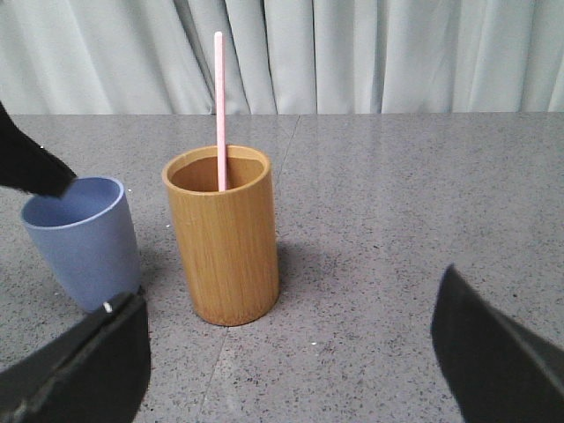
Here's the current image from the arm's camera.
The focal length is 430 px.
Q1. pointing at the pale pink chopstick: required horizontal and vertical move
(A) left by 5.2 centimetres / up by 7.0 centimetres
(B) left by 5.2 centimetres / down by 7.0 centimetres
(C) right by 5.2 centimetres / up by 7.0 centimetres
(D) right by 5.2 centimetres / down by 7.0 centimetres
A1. A

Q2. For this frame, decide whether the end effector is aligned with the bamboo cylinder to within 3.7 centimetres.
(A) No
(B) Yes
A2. A

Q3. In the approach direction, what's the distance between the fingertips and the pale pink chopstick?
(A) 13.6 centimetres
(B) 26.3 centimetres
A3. B

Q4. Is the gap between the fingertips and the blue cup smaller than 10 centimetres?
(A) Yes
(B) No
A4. B

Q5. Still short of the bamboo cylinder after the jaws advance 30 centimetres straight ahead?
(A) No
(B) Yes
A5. A

